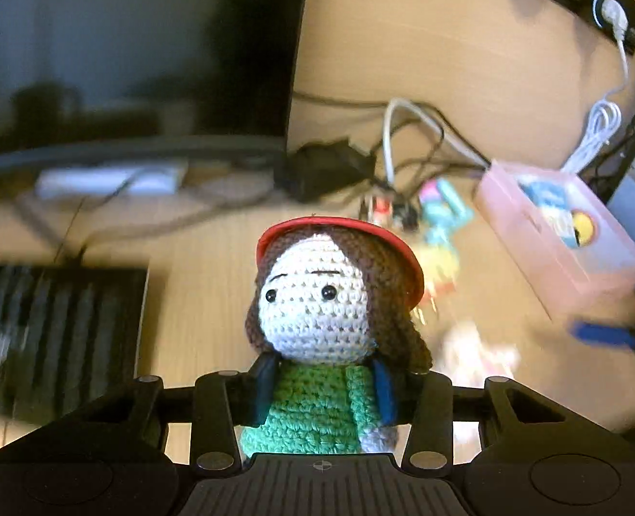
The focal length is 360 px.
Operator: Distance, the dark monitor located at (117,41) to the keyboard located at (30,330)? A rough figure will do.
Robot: 20 cm
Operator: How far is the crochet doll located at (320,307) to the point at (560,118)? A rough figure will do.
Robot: 52 cm
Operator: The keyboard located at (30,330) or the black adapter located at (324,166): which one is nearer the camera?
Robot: the keyboard
